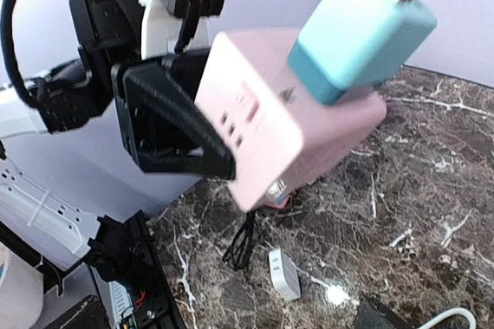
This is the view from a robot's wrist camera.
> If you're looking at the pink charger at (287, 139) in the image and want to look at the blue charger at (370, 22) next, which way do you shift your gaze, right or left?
right
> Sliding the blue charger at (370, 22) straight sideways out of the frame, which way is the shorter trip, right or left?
right
